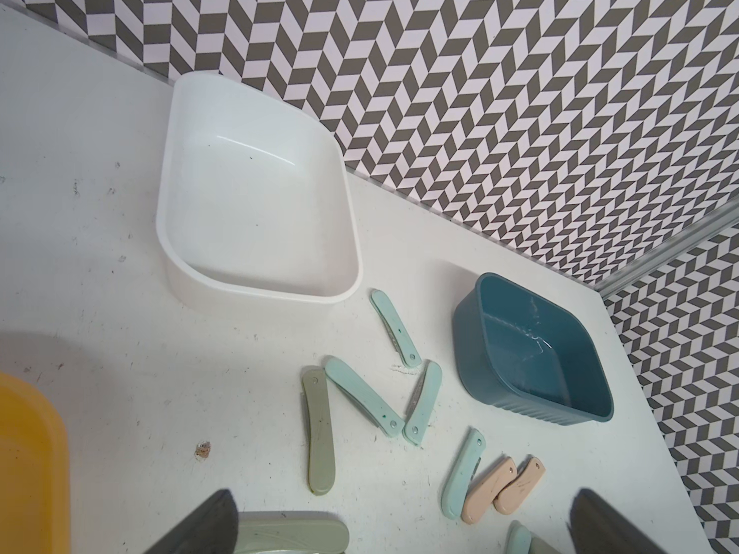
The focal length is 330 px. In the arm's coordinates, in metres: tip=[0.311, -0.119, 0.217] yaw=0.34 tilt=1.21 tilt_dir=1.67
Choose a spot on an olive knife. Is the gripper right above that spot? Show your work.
Olive knife: pixel (290, 537)
Spot straight below the gripper: (232, 551)
Gap right in the picture ≈ 0.038 m
Gap up in the picture ≈ 0.009 m
Picture right, in the arm's axes = (cos(yaw), sin(yaw)) = (cos(0.34), sin(0.34)) = (0.943, 0.333)
Picture up, in the arm's axes = (-sin(yaw), cos(yaw)) = (-0.333, 0.943)
Move = gap right * picture right + gap up * picture up = 0.038 * (0.943, 0.333) + 0.009 * (-0.333, 0.943) = (0.033, 0.021) m
Target = tip + move = (0.311, -0.119) + (0.033, 0.021) = (0.344, -0.098) m
Length of the move = sqrt(0.033^2 + 0.021^2) = 0.039 m
Lined up (within 0.02 m)? 0.039 >= 0.02, so no
